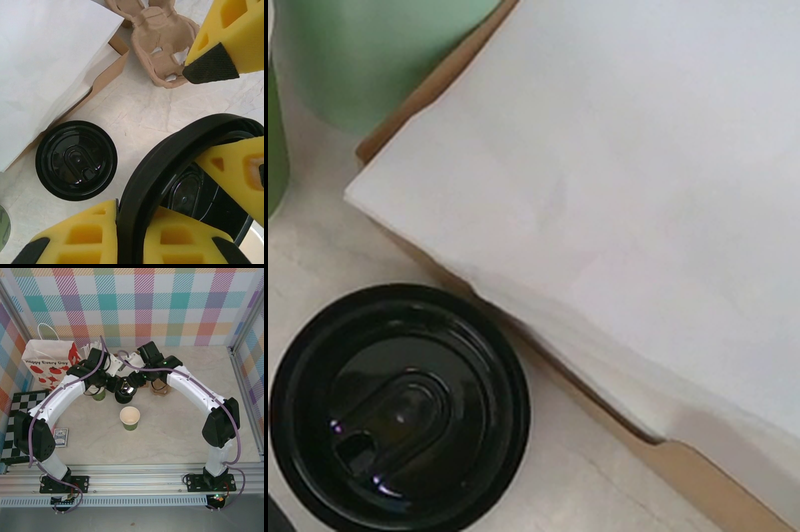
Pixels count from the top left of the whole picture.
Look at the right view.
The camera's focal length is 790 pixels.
Q1. Let me know the depth of the napkins at pixel (x=747, y=168).
(A) 513 millimeters
(B) 874 millimeters
(C) 301 millimeters
A1. (C) 301 millimeters

Q2. Range to the point at (x=763, y=89)?
(A) 490 millimeters
(B) 313 millimeters
A2. (B) 313 millimeters

Q3. Tell me if the point at (x=718, y=223) is nearer to the camera than 220 millimeters.
(A) No
(B) Yes
A3. (A) No

Q4. Need depth of the point at (x=573, y=41) from the camera.
(A) 301 millimeters
(B) 843 millimeters
(C) 1412 millimeters
(D) 504 millimeters
A4. (A) 301 millimeters

